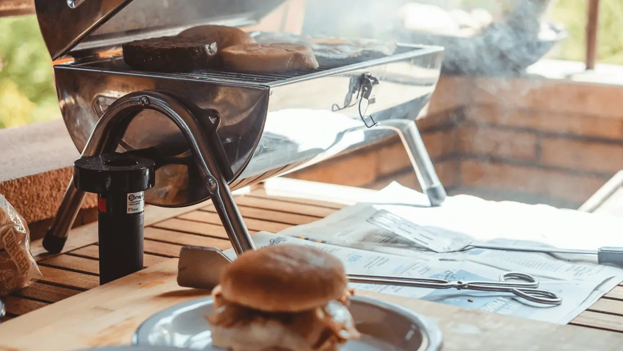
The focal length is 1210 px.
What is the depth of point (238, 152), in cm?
116.7
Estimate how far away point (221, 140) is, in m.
1.172
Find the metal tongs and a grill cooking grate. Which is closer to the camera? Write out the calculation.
Metal tongs: pixel (218, 262), depth ≈ 109.0 cm
Grill cooking grate: pixel (229, 74), depth ≈ 123.4 cm
Comparison: 109.0 < 123.4
Closer: metal tongs
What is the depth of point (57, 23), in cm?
124.8
